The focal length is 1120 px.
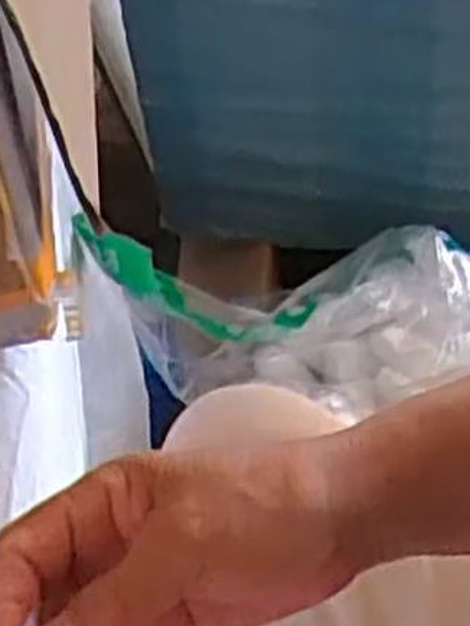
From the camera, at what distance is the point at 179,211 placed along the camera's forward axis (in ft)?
3.81

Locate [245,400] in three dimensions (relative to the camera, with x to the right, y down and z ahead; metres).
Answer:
(0.007, 0.052, 0.670)

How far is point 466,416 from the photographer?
377mm

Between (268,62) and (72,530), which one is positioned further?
(268,62)

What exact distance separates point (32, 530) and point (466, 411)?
0.15 meters

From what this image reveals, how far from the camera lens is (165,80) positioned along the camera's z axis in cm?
99.0

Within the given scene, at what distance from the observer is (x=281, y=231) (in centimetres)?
115.0

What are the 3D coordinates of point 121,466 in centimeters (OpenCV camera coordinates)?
(-3.6, 4.9, 36.0)

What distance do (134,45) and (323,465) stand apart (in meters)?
0.66

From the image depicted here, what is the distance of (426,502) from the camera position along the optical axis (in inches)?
14.81

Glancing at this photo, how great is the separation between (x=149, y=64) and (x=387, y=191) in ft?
0.84

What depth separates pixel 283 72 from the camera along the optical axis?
0.98 meters

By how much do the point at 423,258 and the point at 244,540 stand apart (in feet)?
1.95

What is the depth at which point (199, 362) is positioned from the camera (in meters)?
0.84

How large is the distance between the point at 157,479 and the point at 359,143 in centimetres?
71.3

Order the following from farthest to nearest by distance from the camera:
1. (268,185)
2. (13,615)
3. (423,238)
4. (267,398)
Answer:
(268,185) > (423,238) > (267,398) > (13,615)

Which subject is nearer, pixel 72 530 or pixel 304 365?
pixel 72 530

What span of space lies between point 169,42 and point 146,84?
0.146ft

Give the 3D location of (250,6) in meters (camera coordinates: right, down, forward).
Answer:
(0.013, -0.252, 0.942)

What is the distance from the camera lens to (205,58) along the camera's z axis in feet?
3.21

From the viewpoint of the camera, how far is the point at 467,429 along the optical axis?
0.38m

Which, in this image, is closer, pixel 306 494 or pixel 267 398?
pixel 306 494

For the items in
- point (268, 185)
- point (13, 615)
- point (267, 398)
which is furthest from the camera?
point (268, 185)
